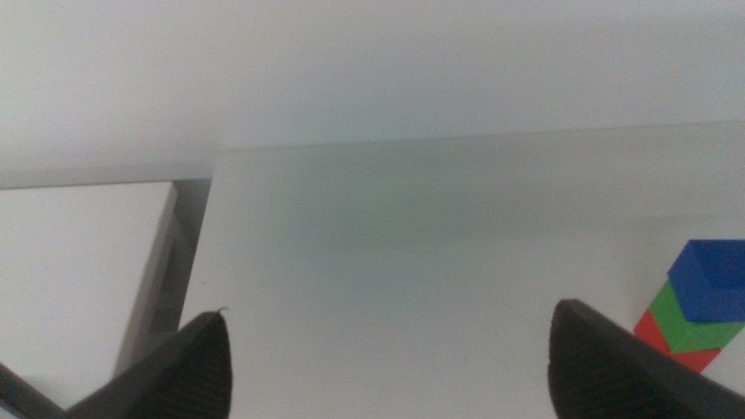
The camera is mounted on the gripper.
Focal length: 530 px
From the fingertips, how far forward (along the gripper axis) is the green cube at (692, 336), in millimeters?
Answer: about 289mm
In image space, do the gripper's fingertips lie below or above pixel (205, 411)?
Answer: above
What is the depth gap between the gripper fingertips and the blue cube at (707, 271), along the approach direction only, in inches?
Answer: about 10.6in
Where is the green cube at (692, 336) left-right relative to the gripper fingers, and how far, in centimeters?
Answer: 27.4cm to the right
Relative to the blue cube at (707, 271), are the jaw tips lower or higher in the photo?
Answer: lower
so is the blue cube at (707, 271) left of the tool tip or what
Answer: no
